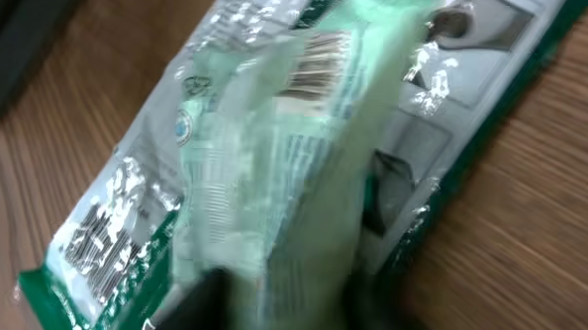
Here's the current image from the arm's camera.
- At what distance from the camera does pixel (76,84) appear, in cm?
- 22.5 cm
- Distance, pixel (260,303) to pixel (296,21), in cm?
- 11.0 cm
- Of the two, pixel (420,220) and pixel (260,303), which is closest to the camera?
- pixel (260,303)
